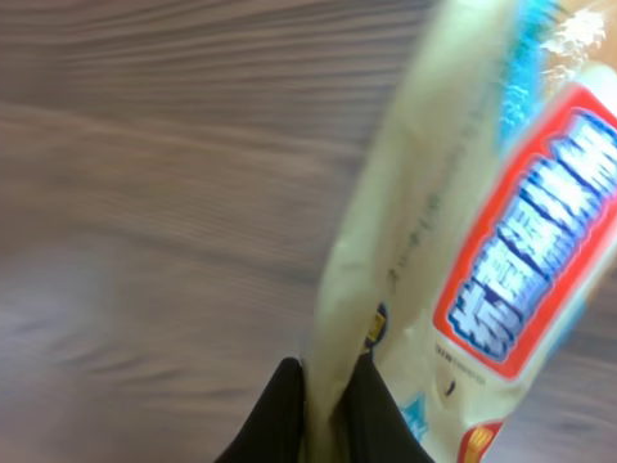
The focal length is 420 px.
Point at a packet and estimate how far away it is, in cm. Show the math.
Pixel: (514, 178)
Opposite edges: (359, 181), (600, 277)
Size in the image = √((600 - 359)² + (277 - 181)²) = 259 px
Physical size ≈ 12.2 cm
Depth = focal length × physical size / size in the image = 420 × 12.2 / 259 = 19.8 cm
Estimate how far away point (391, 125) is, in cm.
20.8
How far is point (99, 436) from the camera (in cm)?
31.7
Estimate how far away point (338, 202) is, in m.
0.225
